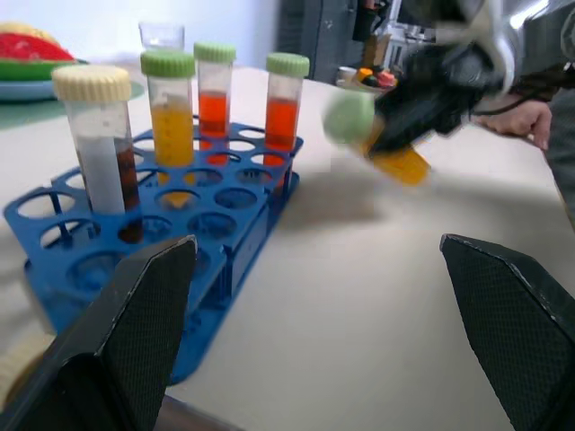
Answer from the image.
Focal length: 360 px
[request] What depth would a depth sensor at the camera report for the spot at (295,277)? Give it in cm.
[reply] Roughly 23.5 centimetres
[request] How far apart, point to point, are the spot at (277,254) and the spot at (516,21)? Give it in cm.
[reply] Roughly 25.3 centimetres
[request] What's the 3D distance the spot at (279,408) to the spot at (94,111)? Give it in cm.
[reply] Roughly 16.6 centimetres
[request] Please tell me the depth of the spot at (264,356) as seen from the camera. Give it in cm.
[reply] Roughly 18.1 centimetres
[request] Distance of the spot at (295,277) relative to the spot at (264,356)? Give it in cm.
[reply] Roughly 6.5 centimetres
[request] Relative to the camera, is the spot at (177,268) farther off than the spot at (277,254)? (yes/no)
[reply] No
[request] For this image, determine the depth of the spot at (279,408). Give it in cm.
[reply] Roughly 15.8 centimetres
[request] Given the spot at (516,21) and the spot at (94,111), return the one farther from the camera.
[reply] The spot at (516,21)
